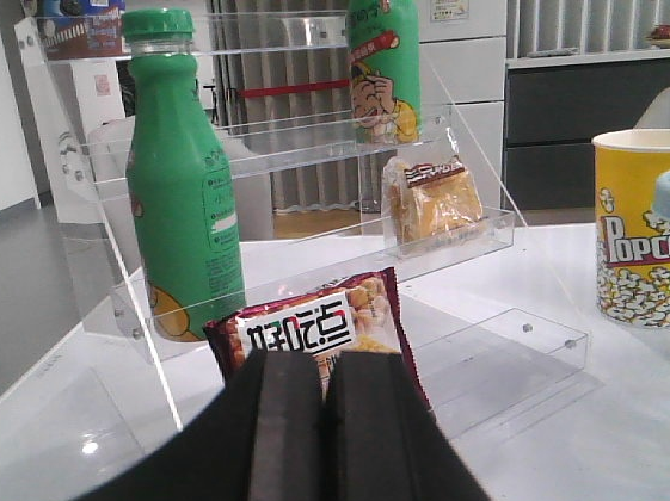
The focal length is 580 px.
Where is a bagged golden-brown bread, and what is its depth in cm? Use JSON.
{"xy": [430, 200], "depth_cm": 49.6}
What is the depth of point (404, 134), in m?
0.540
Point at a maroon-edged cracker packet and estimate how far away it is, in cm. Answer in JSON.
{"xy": [320, 328], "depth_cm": 37.9}
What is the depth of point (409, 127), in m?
0.540
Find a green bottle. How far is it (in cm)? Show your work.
Position in the image: (183, 190)
Opposite edges: (126, 180), (229, 166)
Size in pixels = sqrt((229 - 126)^2 + (180 - 166)^2) = 104 px
True size: about 6.4 cm
Depth = focal length * true size / size in pixels = 580 * 6.4 / 104 = 35.7 cm
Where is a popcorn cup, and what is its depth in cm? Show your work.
Position in the image: (647, 226)
Opposite edges: (650, 129), (650, 327)
Size in pixels = 327 - 129 = 198 px
True size: about 19.8 cm
Depth = focal length * true size / size in pixels = 580 * 19.8 / 198 = 58.0 cm
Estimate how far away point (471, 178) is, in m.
0.510
